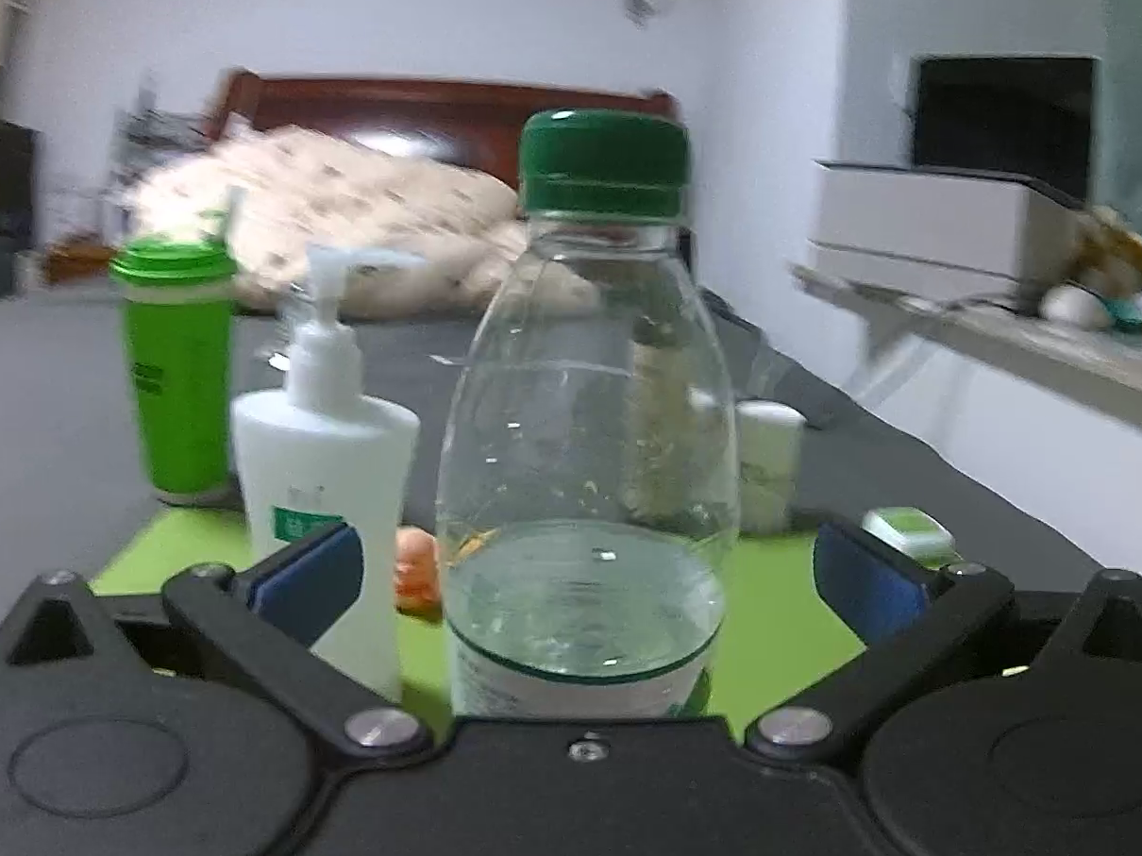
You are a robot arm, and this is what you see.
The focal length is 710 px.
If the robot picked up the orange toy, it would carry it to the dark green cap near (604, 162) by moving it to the right in the frame.
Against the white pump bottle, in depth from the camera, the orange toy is farther.
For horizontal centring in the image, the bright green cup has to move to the right.
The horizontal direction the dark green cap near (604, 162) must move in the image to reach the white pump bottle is left.
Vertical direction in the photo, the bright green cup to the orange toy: down.
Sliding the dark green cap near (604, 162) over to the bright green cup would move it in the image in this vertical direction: down.
